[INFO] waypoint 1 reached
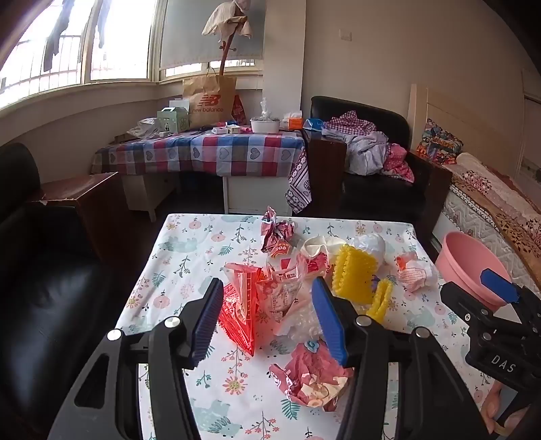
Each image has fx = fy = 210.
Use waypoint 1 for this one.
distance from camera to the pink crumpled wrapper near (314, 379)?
138 mm
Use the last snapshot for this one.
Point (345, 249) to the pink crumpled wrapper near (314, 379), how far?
123 mm
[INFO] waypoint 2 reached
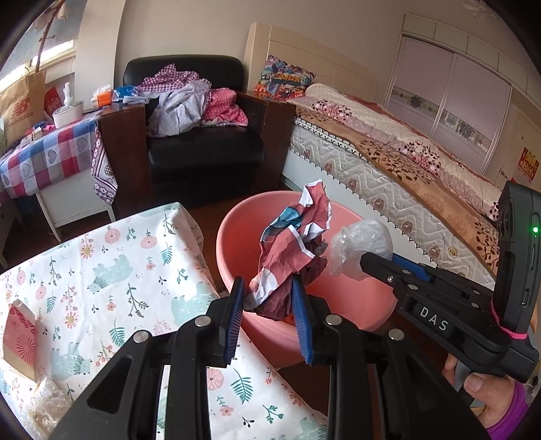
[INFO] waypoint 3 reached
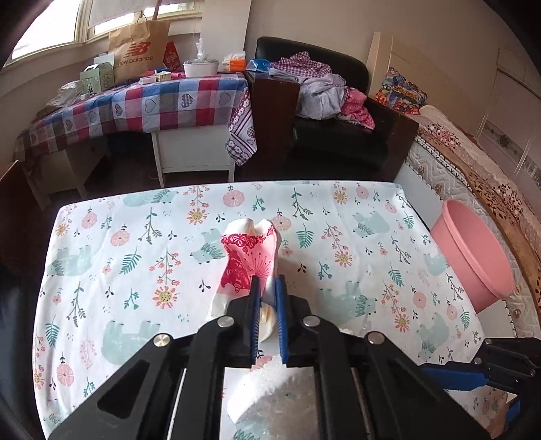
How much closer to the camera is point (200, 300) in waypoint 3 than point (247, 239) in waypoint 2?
134 mm
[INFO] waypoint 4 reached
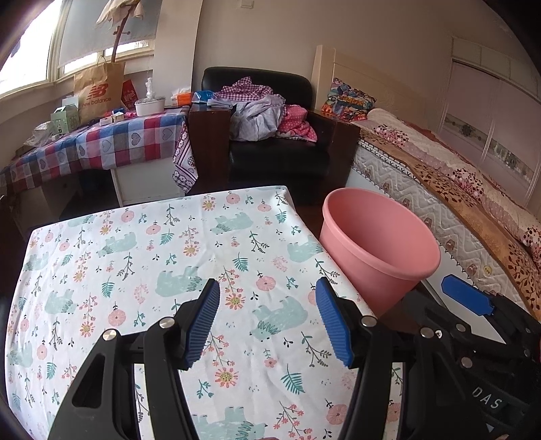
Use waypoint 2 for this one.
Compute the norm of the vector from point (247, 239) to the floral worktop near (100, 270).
207 mm
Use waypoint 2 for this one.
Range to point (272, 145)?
1051 mm
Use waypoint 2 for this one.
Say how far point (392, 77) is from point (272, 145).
2709 mm
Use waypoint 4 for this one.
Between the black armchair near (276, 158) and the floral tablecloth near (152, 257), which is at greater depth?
the black armchair
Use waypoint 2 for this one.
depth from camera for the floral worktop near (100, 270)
190 mm
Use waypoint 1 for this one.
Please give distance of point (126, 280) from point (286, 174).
835 mm
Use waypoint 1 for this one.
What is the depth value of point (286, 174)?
1003 mm
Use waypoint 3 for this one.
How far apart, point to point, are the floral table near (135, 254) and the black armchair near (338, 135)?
956 mm
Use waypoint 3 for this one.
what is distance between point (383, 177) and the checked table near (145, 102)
1284 mm
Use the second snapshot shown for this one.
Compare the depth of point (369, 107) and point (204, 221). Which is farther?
point (369, 107)
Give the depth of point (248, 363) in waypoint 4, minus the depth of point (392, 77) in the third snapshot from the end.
-1865 mm
